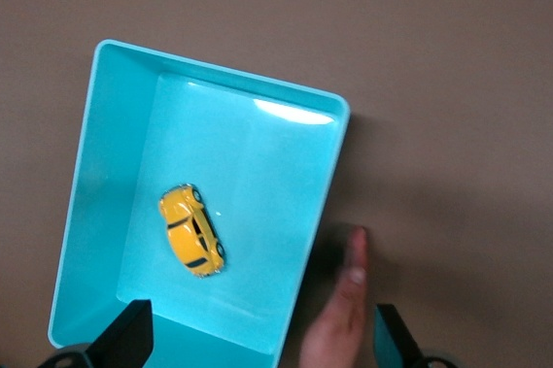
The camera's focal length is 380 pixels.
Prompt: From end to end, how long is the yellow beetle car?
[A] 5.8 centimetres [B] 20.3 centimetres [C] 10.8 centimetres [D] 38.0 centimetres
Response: C

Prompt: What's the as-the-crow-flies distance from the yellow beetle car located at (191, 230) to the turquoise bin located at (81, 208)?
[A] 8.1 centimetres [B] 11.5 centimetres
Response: B

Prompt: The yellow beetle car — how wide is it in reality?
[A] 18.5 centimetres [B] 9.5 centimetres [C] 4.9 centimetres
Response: C

